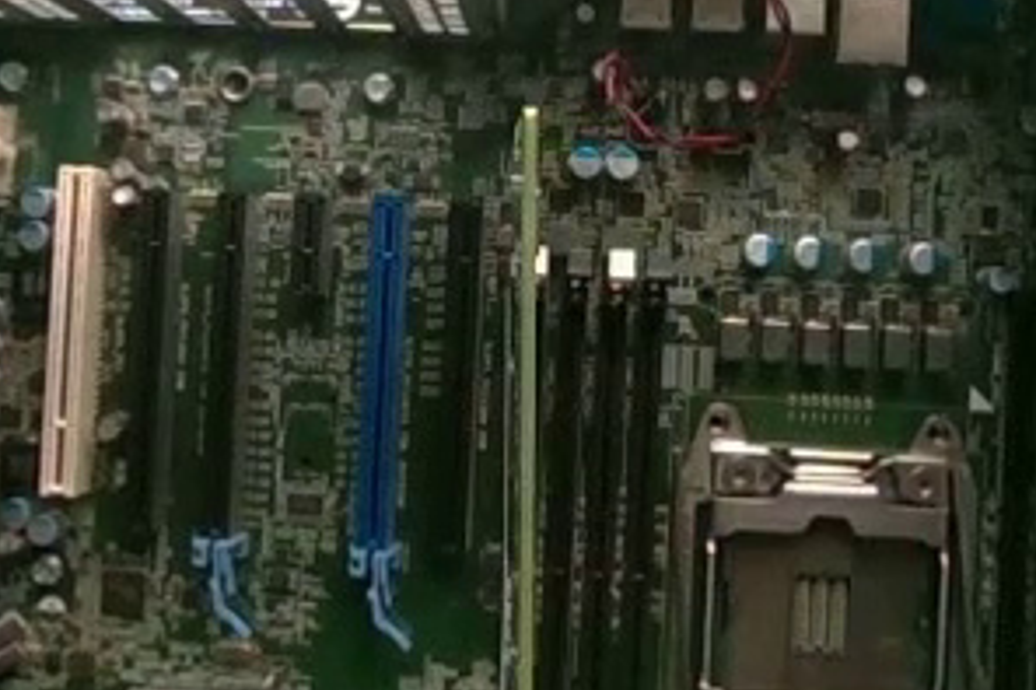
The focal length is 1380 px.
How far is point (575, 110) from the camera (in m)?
0.365
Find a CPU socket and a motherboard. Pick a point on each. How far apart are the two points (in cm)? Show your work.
CPU socket: pixel (820, 656), depth ≈ 35.2 cm
Motherboard: pixel (694, 401), depth ≈ 35.9 cm
Difference across the image ≈ 7.2 cm
Depth difference = 35.9 − 35.2 = 0.7 cm
Distance = √(difference across the image² + depth difference²) = √(7.2² + 0.7²) = 7.2 cm
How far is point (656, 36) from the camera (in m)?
0.361
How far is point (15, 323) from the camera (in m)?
0.373
